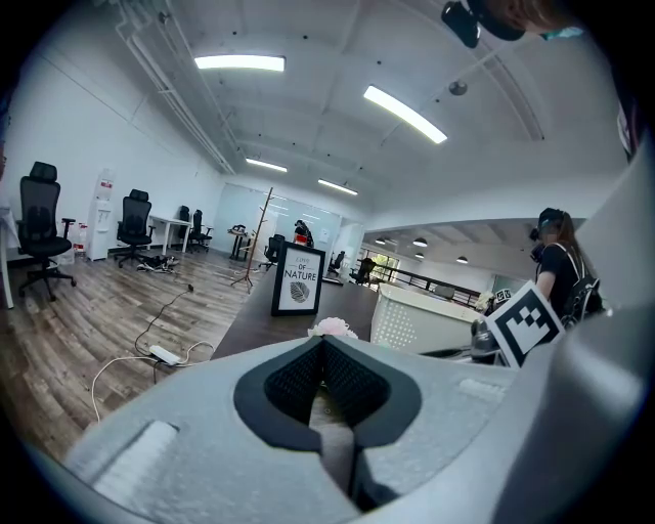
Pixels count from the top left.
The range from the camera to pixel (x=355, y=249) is 18 ft.
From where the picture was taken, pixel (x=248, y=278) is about 9 ft away.
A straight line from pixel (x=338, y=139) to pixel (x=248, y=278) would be 12 ft long.
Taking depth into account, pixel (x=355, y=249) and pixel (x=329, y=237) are 3 ft apart.
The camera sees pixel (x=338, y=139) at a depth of 11 ft.
